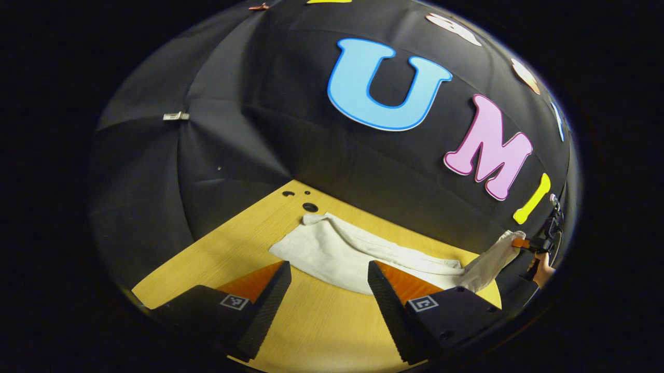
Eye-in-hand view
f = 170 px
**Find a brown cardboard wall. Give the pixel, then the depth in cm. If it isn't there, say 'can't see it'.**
can't see it

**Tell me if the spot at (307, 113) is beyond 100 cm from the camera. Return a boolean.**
false

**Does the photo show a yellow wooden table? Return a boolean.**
true

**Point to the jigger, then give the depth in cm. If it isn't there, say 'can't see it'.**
can't see it

